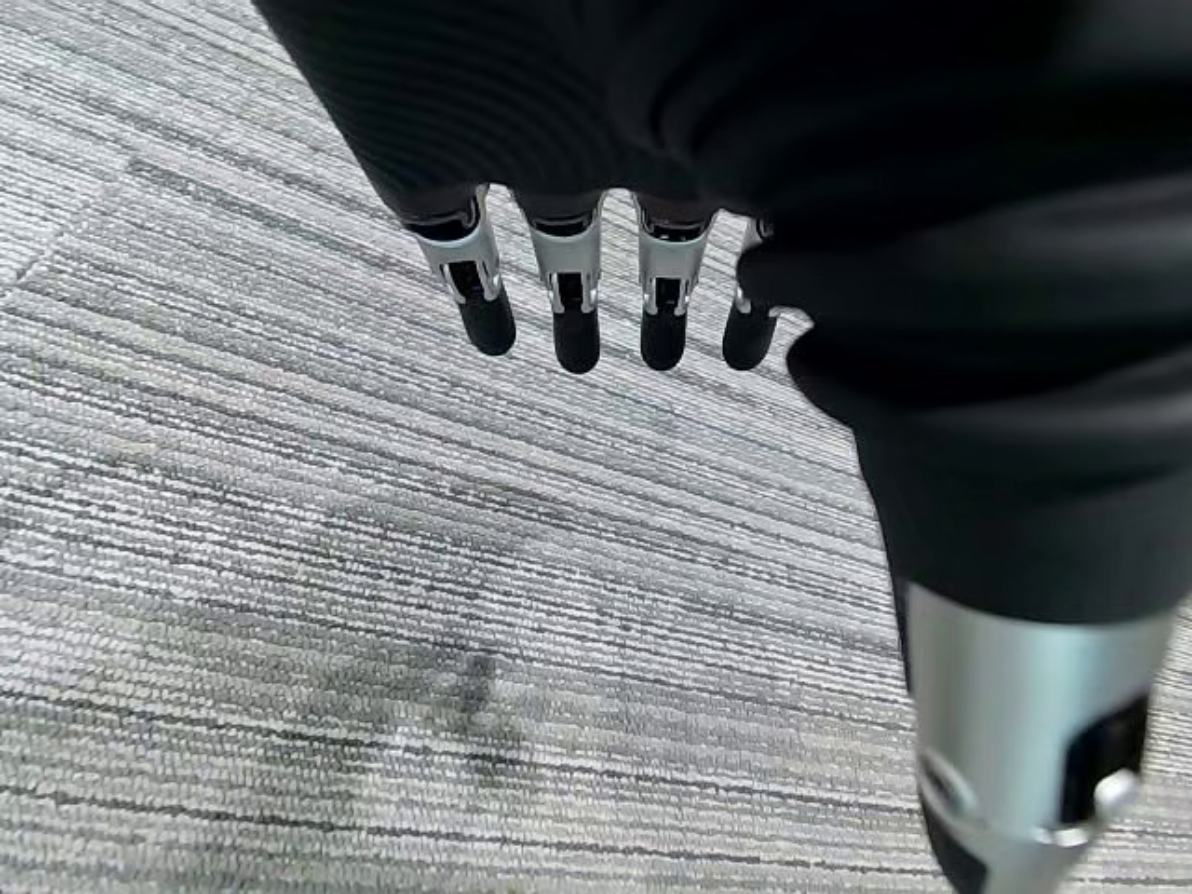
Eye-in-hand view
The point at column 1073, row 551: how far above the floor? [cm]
24.7
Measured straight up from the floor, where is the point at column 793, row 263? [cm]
24.6
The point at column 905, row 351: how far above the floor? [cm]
24.9
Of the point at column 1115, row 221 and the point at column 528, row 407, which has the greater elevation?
point at column 1115, row 221
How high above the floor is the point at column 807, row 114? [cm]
25.7
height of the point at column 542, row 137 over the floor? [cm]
23.0
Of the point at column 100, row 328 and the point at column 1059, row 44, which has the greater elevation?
point at column 1059, row 44
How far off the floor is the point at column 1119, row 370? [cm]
26.0
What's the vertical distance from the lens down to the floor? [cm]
27.5
